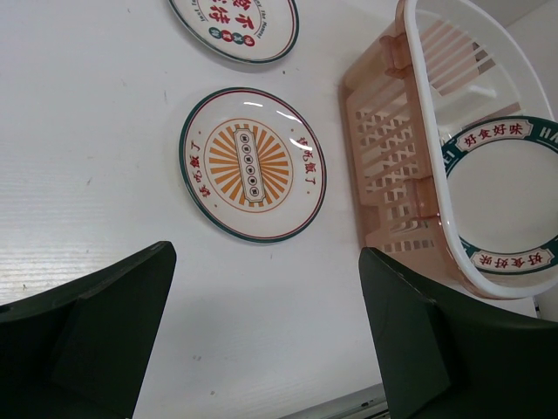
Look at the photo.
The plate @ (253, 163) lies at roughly 43.7 cm from the camera.
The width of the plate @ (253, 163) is 20.0 cm.
